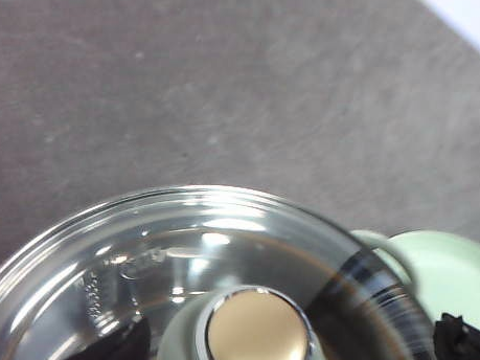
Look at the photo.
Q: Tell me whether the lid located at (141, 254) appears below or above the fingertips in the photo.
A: above
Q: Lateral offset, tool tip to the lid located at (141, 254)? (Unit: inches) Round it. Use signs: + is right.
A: -4
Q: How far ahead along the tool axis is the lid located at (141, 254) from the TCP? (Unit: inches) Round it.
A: 6
